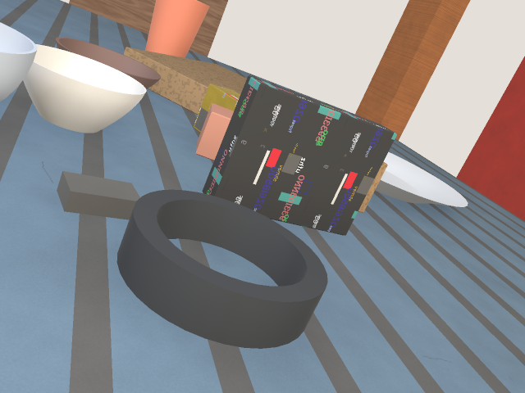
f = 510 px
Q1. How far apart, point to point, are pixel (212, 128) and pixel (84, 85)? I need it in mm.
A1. 119 mm

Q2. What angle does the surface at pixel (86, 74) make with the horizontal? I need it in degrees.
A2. 65°

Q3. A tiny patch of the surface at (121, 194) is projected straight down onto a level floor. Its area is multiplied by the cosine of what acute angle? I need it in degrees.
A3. 1°

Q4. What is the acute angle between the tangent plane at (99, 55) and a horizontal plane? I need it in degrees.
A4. 58°

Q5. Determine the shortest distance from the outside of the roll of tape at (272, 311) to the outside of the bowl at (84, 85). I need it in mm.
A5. 109 mm

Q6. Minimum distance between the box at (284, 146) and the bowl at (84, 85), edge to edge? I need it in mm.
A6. 72 mm

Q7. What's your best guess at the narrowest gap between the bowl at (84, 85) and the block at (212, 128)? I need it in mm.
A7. 57 mm

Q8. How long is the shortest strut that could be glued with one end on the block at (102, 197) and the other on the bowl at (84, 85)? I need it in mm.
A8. 84 mm

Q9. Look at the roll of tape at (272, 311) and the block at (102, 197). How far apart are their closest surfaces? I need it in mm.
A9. 9 mm

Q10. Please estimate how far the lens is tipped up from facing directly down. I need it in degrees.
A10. 73°

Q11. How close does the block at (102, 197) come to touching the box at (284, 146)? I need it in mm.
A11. 63 mm

